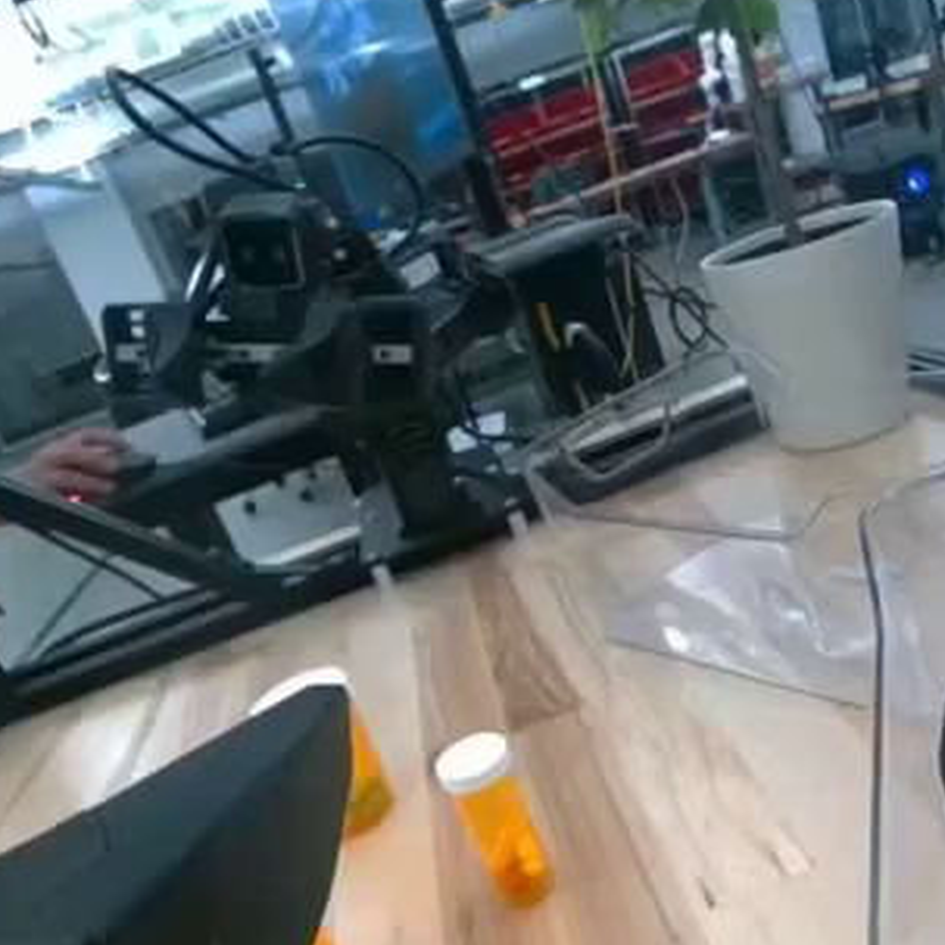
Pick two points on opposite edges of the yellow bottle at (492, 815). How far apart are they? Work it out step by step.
Real size ~ 6.7 cm
Opposite edges: (464, 738), (525, 905)
Apparent size = sqrt((525 - 464)**2 + (905 - 738)**2) = 178 px
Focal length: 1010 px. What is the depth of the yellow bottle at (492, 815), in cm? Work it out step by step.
Depth = focal length * real size / apparent size = 1010 * 6.7 / 178 = 38.0 cm
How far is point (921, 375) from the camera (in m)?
0.732
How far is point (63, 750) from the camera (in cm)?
66.7
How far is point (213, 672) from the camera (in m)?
0.706
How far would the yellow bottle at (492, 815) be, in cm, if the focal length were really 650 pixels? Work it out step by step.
Depth = focal length * real size / apparent size = 650 * 6.7 / 178 = 24.5 cm
